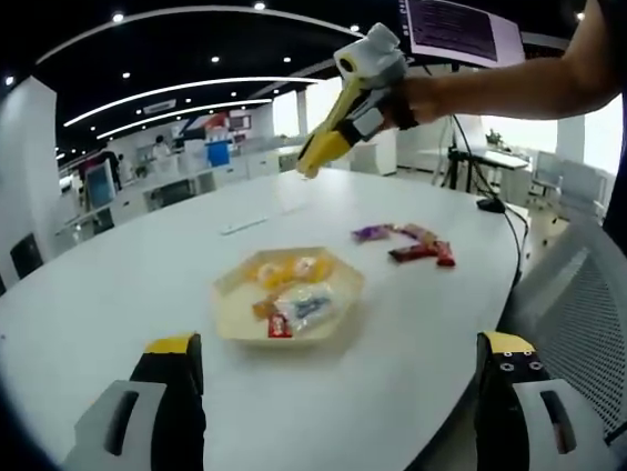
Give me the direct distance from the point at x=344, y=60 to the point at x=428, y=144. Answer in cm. 488.6 cm
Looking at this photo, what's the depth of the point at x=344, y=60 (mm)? 230 mm
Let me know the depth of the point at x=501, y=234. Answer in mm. 419 mm
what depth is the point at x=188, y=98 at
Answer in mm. 4953 mm
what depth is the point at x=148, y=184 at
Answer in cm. 199.5 cm
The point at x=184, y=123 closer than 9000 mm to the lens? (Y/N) Y
